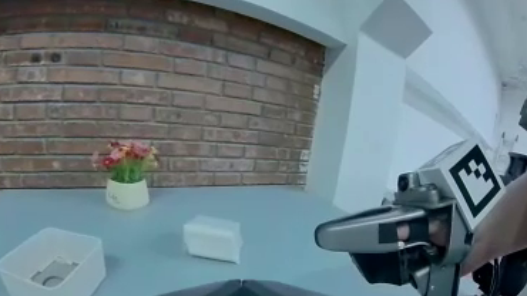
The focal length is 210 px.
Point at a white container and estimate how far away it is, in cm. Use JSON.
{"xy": [210, 238], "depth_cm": 38.2}
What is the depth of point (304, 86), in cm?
90.6
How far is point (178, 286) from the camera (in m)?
0.32
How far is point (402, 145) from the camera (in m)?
1.30
